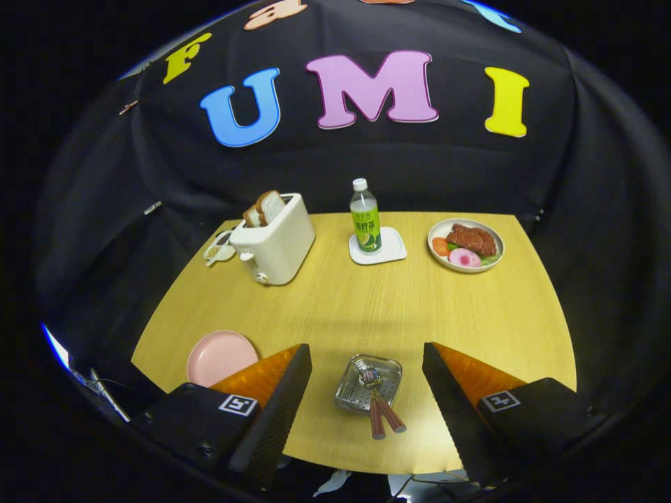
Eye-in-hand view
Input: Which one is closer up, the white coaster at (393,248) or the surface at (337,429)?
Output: Closer: the surface at (337,429)
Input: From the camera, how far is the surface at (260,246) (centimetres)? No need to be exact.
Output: I'd estimate 47 centimetres.
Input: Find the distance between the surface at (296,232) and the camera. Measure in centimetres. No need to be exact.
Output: I'd estimate 57 centimetres.
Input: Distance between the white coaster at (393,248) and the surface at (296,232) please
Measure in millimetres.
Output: Looks like 250 millimetres.
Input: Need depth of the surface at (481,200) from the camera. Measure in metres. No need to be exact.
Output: That's 0.65 metres.
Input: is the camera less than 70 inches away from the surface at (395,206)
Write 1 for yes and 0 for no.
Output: 1
